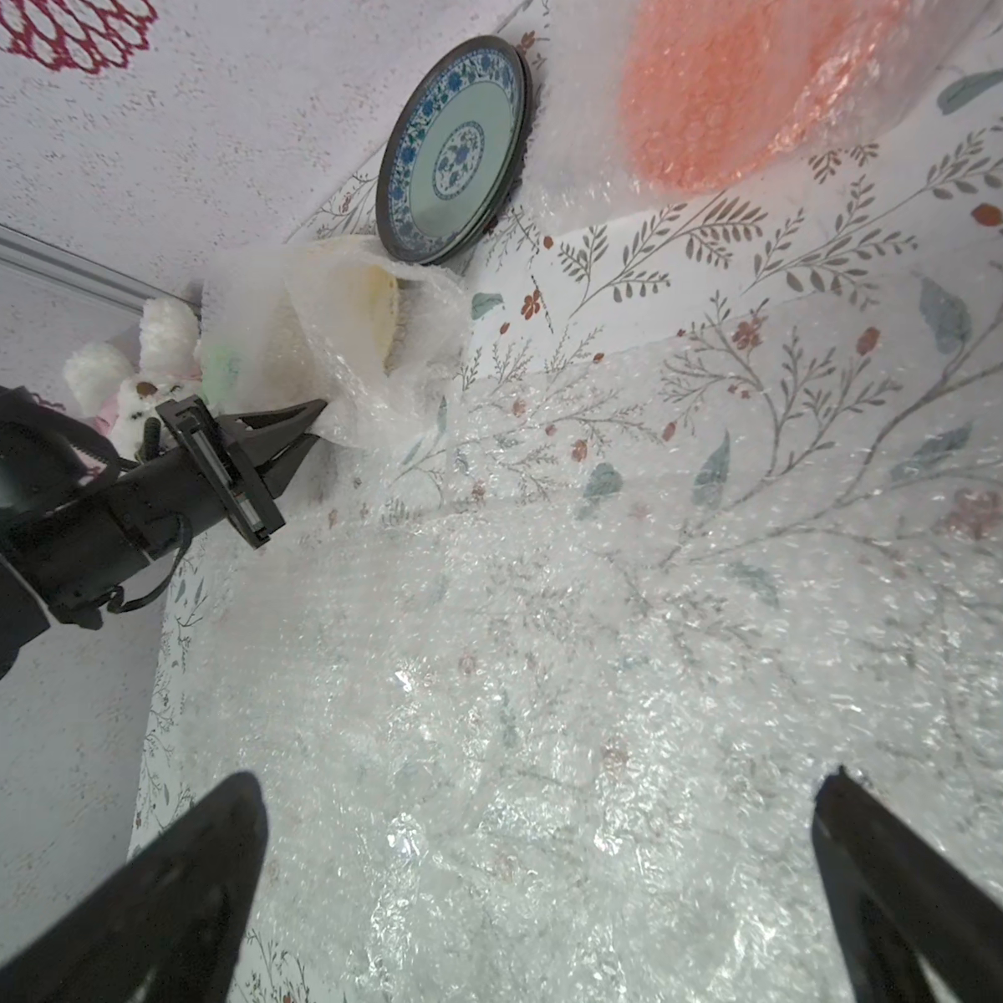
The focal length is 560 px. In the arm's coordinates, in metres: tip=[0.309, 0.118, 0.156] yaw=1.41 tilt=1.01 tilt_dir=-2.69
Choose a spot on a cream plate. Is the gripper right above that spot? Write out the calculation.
Cream plate: at (369, 300)
Going straight down, the gripper lands at: (819, 747)
Offset right in the image ≈ -0.238 m
Offset up in the image ≈ 0.250 m
Image right, in the arm's axes = (cos(yaw), sin(yaw)) = (cos(1.41), sin(1.41)) = (0.160, 0.987)
Image up, in the arm's axes = (-sin(yaw), cos(yaw)) = (-0.987, 0.160)
Move = offset right × image right + offset up × image up = -0.238 × (0.160, 0.987) + 0.250 × (-0.987, 0.160) = (-0.285, -0.195) m
Target = tip + move = (0.309, 0.118) + (-0.285, -0.195) = (0.024, -0.077) m
Length of the move = √((-0.285)² + (-0.195)²) = 0.345 m
Lined up (within 0.02 m)? 0.345 ≥ 0.02, so no
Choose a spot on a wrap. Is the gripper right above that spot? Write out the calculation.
Wrap: at (354, 381)
Going straight down, the gripper lands at: (819, 747)
Offset right in the image ≈ -0.252 m
Offset up in the image ≈ 0.198 m
Image right, in the arm's axes = (cos(yaw), sin(yaw)) = (cos(1.41), sin(1.41)) = (0.160, 0.987)
Image up, in the arm's axes = (-sin(yaw), cos(yaw)) = (-0.987, 0.160)
Move = offset right × image right + offset up × image up = -0.252 × (0.160, 0.987) + 0.198 × (-0.987, 0.160) = (-0.236, -0.217) m
Target = tip + move = (0.309, 0.118) + (-0.236, -0.217) = (0.073, -0.099) m
Length of the move = √((-0.236)² + (-0.217)²) = 0.321 m
Lined up (within 0.02 m)? 0.321 ≥ 0.02, so no
